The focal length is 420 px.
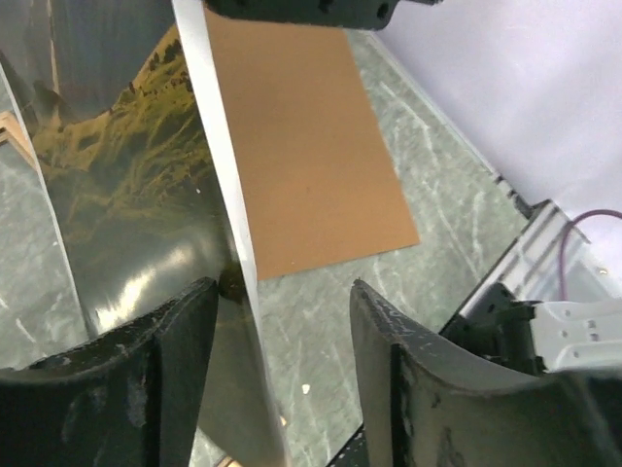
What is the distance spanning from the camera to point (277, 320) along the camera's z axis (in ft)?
1.56

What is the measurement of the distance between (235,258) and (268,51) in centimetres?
51.8

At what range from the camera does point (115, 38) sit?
12.6cm

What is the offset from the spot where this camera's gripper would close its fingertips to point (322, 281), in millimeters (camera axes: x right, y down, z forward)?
(23, 40, 358)

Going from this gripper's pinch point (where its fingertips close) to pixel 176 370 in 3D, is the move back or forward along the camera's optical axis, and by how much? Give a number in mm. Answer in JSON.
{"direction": "back", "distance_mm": 50}

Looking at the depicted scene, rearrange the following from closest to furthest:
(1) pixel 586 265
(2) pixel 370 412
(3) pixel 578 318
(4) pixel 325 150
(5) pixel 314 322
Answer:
1. (2) pixel 370 412
2. (3) pixel 578 318
3. (5) pixel 314 322
4. (4) pixel 325 150
5. (1) pixel 586 265

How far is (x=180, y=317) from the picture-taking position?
10.3 centimetres

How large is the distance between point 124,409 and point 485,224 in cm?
62.5

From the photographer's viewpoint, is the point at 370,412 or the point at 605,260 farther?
the point at 605,260

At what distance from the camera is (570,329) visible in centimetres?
37.2

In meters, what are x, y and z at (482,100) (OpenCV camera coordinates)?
(0.263, -0.203, 0.648)

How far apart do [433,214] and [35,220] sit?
0.49 m

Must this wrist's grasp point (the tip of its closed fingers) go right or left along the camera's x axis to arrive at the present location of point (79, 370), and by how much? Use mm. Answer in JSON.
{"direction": "left", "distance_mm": 29}

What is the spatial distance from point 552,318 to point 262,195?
332 millimetres

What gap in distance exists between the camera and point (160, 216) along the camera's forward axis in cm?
15.5

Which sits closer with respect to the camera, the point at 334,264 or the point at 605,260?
the point at 334,264

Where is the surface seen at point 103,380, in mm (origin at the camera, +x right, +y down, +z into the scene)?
(-32, 22, 62)

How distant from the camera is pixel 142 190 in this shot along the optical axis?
6.08 inches

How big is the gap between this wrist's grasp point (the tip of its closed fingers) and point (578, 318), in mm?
330

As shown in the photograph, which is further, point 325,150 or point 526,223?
point 526,223

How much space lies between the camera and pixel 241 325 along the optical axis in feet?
0.51

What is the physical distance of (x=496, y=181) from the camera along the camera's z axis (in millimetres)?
658

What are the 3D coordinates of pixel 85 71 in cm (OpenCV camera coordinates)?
(-7.8, -5.6, 14.3)

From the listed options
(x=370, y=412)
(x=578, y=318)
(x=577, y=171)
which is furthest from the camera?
(x=577, y=171)

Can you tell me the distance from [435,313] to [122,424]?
0.52m

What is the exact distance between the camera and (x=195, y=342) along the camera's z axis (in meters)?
0.12

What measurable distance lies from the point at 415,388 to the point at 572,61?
61.0cm
